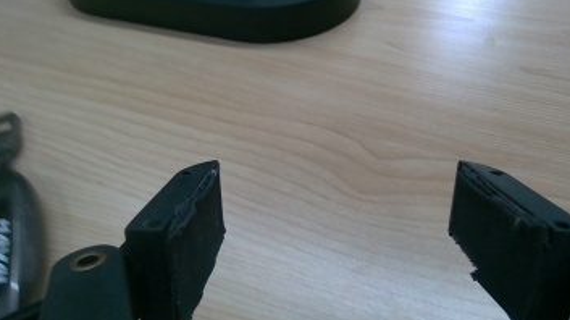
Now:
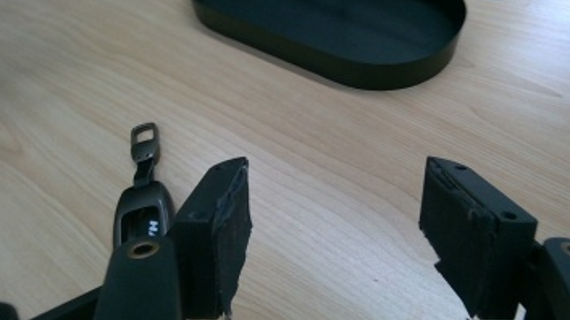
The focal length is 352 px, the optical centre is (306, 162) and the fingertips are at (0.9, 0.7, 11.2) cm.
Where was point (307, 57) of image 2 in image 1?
[201, 17]
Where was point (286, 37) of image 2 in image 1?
out of view
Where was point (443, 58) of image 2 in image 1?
out of view
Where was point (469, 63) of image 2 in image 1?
[377, 6]
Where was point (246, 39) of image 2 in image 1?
[131, 16]
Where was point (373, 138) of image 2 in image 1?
[287, 85]
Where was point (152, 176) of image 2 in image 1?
[7, 169]
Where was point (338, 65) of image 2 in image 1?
[239, 19]
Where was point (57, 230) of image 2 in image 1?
out of view
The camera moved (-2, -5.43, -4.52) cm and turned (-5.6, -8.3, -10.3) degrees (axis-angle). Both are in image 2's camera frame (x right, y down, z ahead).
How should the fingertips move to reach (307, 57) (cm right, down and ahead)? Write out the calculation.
Same point in image 1: (201, 17)
Lens distortion: small
With the camera's turn undone = (201, 17) rotated by (5.6, 8.3, 10.3) degrees = (282, -33)
Parallax in y = -33 - 57 = -90 px
Pixels from centre = -33 - 162 = -195 px
Depth = (focal length · move down - pixels from centre · move ahead) / parallax = (352 · (-5.43) - (-195) · (-4.52)) / (-90) = (-1911.36 - 881.4) / (-90) = -2792.76 / (-90) = 31.0 cm
Right of the camera = (x - centre x) · depth / focal length = (307 - 306) · 31.0 / 352 = 0.1 cm
Down from the camera = (y - centre y) · depth / focal length = (57 - 162) · 31.0 / 352 = -9.2 cm
Offset = (right, down, depth) - fingertips = (0.1, -9.2, 31.0) - (0.9, 0.7, 11.2) = (-0.8, -9.9, 19.8) cm
Between the fingers? no
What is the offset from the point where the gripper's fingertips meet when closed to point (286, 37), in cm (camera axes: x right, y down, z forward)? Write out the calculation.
Same point in image 1: out of view, so can't triangulate
Depth by eye ≈ 30.6 cm
Right of the camera = (x - centre x) · depth / focal length = (286 - 306) · 30.6 / 352 = -1.7 cm
Down from the camera = (y - centre y) · depth / focal length = (37 - 162) · 30.6 / 352 = -10.9 cm
Offset = (right, down, depth) - fingertips = (-1.7, -10.9, 30.6) - (0.9, 0.7, 11.2) = (-2.6, -11.6, 19.4) cm
Between the fingers? no
